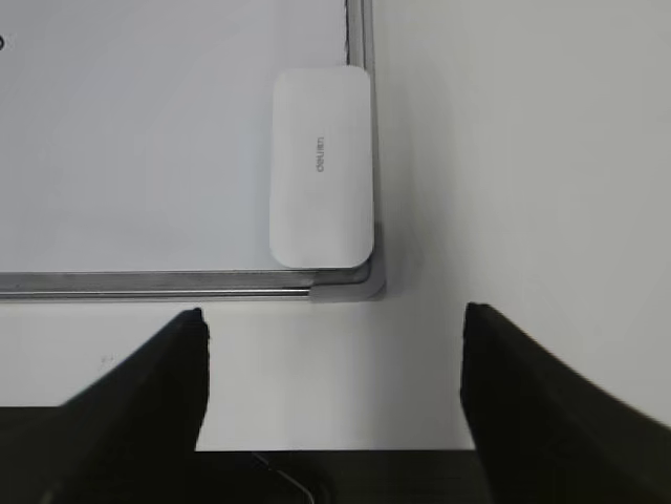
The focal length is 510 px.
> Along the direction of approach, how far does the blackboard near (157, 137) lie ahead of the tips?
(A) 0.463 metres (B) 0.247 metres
B
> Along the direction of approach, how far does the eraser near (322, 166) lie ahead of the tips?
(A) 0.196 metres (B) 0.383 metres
A
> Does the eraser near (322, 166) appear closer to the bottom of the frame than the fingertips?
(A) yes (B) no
B
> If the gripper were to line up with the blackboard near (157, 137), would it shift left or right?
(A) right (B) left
B
